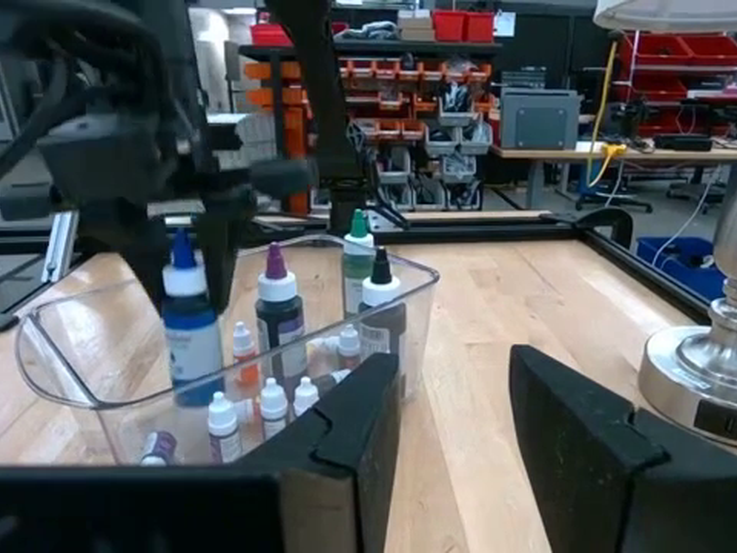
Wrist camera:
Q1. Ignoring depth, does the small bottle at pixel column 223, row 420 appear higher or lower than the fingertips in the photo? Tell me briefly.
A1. In the photo, the small bottle at pixel column 223, row 420 appears lower than the fingertips.

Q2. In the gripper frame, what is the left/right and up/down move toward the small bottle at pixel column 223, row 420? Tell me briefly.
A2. It's 4.1 inches left and 4.0 inches down.

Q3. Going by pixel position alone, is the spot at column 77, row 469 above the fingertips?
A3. No.

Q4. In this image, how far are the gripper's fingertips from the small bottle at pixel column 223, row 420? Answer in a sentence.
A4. The distance separating the small bottle at pixel column 223, row 420 from the fingertips is 7.3 inches.

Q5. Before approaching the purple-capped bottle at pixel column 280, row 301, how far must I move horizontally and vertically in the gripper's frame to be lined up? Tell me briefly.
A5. It's 3.7 inches left and 2.8 inches down.

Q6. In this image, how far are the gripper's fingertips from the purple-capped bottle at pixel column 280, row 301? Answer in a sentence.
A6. The distance separating the purple-capped bottle at pixel column 280, row 301 from the fingertips is 9.3 inches.

